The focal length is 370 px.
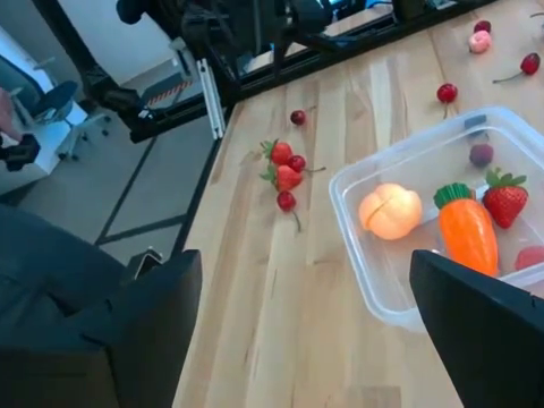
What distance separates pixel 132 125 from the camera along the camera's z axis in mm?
847

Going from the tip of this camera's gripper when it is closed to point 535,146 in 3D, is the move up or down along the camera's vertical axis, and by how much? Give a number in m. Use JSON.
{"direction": "up", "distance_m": 0.062}

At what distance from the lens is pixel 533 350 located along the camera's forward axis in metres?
0.06

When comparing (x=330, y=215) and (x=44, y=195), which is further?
(x=44, y=195)

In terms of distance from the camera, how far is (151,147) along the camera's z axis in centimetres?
320.5

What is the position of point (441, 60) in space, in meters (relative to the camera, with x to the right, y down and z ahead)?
(0.241, -0.205, 0.517)

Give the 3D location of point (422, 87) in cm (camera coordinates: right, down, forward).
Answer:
(20.5, -15.9, 49.7)

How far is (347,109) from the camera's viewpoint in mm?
547

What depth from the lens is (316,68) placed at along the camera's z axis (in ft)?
2.23

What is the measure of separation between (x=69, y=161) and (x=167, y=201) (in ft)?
7.37

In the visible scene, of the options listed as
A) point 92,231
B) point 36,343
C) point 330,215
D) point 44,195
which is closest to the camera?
point 36,343

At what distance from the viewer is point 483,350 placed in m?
0.07

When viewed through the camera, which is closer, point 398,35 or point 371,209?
point 371,209

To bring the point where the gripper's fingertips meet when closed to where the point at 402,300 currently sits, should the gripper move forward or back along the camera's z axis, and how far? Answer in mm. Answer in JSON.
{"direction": "forward", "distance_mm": 203}

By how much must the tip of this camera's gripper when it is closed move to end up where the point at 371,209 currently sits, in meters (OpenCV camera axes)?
(0.077, -0.014, 0.227)

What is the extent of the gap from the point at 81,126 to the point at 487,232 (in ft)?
14.93

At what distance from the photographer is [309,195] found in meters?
0.46

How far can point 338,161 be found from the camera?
18.77 inches

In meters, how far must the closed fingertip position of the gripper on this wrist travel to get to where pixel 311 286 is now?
0.27

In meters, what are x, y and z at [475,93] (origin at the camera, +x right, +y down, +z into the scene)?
(0.247, -0.134, 0.439)

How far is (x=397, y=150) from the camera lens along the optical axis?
34.2 cm

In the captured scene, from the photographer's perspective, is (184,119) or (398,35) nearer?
(398,35)

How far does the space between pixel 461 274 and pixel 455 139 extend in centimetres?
28.9

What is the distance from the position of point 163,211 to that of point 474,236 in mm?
2262

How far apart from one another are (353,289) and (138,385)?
29.7 cm

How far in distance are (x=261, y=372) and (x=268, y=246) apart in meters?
0.15

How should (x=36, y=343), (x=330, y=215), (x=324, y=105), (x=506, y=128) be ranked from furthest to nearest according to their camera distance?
1. (x=324, y=105)
2. (x=330, y=215)
3. (x=506, y=128)
4. (x=36, y=343)
